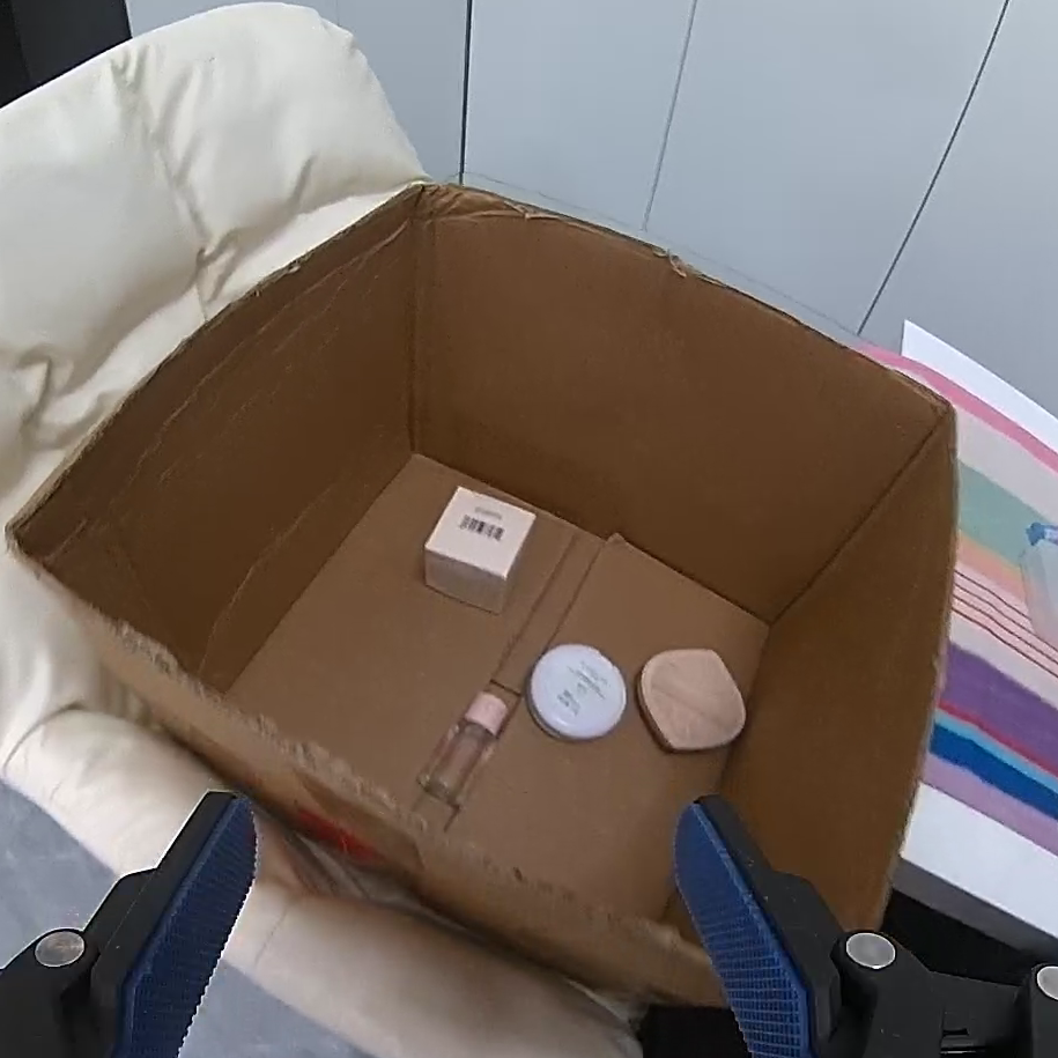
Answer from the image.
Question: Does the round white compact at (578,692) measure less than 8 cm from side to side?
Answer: Yep.

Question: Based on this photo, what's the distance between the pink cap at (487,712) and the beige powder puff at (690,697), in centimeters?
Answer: 12.1 cm.

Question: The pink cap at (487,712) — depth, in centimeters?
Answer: 39.0 cm.

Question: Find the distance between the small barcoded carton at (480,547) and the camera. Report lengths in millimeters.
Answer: 405 mm.

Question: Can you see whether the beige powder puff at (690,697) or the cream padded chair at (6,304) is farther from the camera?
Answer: The beige powder puff.

